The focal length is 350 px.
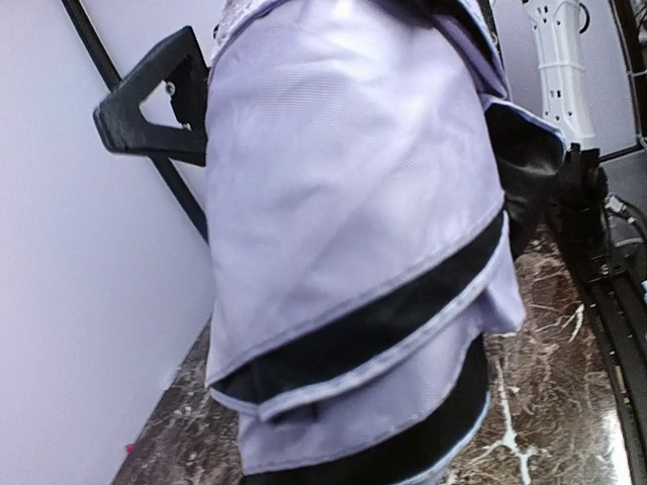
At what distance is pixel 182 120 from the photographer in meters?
0.141

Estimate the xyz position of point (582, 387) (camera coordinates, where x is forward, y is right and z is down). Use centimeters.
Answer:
(25.2, 26.6, 14.3)

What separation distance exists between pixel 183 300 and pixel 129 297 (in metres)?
0.143

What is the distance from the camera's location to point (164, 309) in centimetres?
70.0

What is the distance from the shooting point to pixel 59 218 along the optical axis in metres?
0.533

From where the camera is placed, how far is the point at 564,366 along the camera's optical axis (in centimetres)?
28.3

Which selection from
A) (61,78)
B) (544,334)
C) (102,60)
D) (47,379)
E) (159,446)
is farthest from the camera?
(102,60)

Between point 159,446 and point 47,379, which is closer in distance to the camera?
point 159,446

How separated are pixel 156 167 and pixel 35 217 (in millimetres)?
346

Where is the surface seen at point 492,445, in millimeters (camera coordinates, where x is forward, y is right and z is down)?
(76, 49, 55)

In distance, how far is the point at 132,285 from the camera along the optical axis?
64.9 cm

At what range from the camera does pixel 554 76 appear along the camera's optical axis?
30.7cm

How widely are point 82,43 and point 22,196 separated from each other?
43.7 centimetres

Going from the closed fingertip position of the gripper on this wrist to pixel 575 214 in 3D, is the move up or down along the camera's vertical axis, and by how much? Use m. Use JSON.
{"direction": "up", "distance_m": 0.092}

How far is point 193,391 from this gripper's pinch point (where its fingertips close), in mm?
555

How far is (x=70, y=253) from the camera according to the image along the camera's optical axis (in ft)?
1.775

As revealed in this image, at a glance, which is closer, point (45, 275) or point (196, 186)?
point (45, 275)

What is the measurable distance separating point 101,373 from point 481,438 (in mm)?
654

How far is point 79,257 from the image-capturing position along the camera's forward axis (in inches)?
21.90

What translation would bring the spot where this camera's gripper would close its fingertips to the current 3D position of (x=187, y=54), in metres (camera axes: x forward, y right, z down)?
(0.030, -0.055, -0.132)

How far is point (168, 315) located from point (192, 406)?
245mm

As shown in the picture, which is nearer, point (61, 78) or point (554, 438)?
point (554, 438)

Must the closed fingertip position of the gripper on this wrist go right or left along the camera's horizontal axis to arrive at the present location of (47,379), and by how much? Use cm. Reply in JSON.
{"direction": "left", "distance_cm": 45.4}

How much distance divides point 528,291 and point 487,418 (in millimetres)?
385

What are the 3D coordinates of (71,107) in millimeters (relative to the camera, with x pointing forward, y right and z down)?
(589, -534, -298)

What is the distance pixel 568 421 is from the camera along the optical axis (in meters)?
0.235

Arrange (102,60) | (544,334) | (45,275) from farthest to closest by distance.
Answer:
(102,60) → (45,275) → (544,334)
